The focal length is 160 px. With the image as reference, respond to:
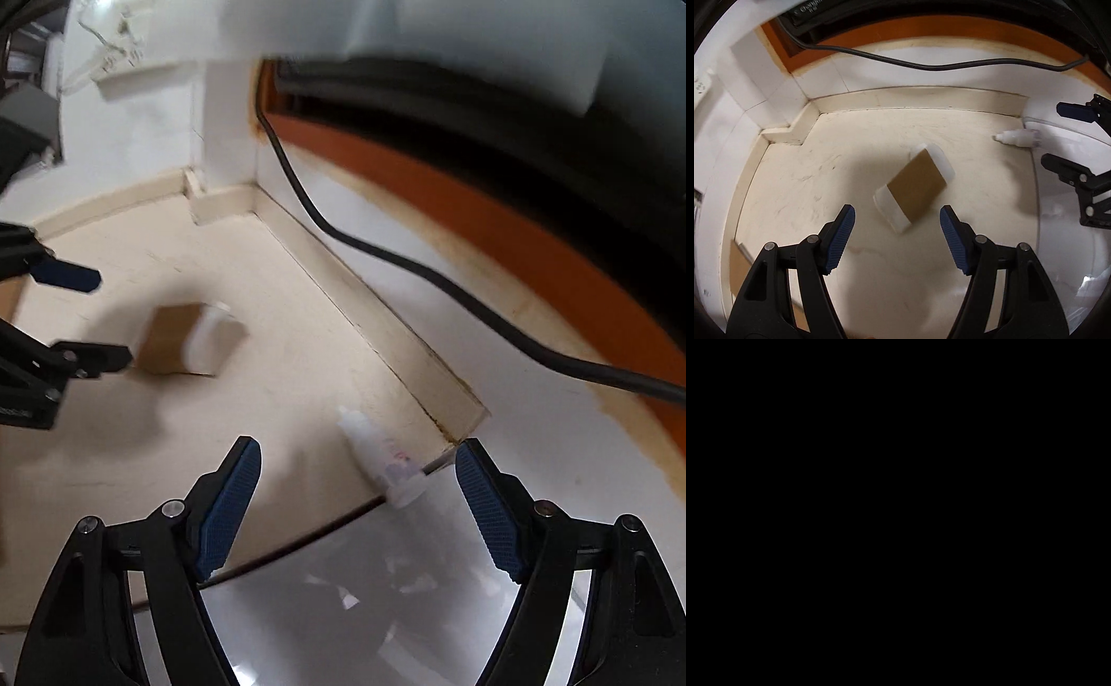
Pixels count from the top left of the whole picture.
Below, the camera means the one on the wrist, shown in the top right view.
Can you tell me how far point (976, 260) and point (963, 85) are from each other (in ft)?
0.781

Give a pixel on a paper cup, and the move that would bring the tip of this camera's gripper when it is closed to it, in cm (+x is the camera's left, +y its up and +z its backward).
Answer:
(914,186), offset (-1.8, 1.0, -4.6)

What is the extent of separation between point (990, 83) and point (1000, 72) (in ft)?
0.093

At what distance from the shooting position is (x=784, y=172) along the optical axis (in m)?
0.284

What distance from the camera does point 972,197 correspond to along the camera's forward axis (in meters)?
0.188

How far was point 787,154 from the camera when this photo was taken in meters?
0.308

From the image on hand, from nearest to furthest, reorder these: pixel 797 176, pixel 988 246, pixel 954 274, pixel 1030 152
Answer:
pixel 988 246
pixel 954 274
pixel 1030 152
pixel 797 176

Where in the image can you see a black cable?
(929, 66)

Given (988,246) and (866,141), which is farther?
(866,141)

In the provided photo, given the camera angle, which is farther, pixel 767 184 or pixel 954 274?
pixel 767 184

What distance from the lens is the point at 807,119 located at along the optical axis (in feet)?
1.025

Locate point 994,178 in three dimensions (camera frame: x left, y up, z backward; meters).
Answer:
(-0.131, -0.020, -0.190)

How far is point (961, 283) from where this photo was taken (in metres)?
0.142

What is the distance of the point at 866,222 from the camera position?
20.5 centimetres

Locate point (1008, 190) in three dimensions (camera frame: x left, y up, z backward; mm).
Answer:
(-150, -35, -179)

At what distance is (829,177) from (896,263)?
171 mm

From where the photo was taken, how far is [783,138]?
12.12 inches

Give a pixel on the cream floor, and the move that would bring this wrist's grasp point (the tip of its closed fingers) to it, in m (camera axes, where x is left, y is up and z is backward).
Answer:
(798, 169), offset (0.201, 0.024, -0.147)

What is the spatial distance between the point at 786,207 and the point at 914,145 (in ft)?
0.861

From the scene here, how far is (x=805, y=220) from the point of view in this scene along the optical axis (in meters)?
0.223
